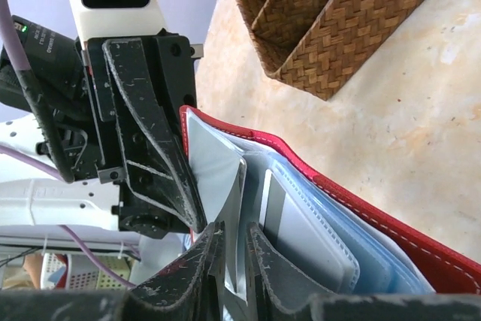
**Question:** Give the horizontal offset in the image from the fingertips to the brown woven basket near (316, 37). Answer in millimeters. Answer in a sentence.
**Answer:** For the fingers to line up with the brown woven basket near (316, 37), the hand should shift 69 mm to the right.

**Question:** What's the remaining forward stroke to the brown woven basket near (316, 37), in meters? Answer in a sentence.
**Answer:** The forward distance from the fingertips along the tool axis to the brown woven basket near (316, 37) is 0.200 m.

